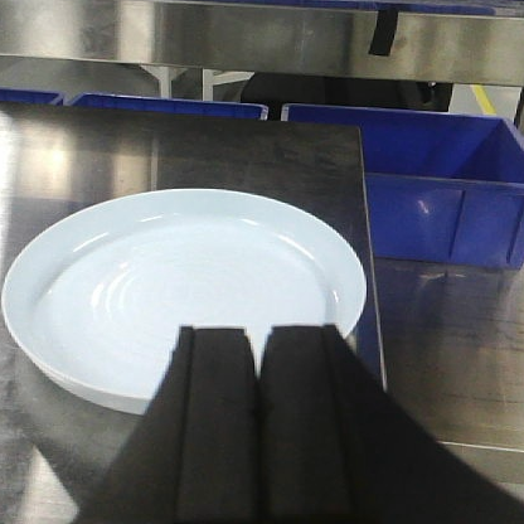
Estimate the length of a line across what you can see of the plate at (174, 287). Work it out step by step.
Actual span ≈ 17.8 cm
Opposite edges: (19, 345), (332, 228)
Span in the image = √((332 - 19)² + (345 - 228)²) = 334 px
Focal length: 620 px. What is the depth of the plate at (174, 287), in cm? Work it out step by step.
Depth = focal length × actual span / span in the image = 620 × 17.8 / 334 = 33.0 cm
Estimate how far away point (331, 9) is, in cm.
53.4
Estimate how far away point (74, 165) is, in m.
0.495
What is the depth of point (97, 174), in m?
0.482
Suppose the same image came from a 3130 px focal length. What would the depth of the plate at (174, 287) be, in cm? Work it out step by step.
Depth = focal length × actual span / span in the image = 3130 × 17.8 / 334 = 166.8 cm
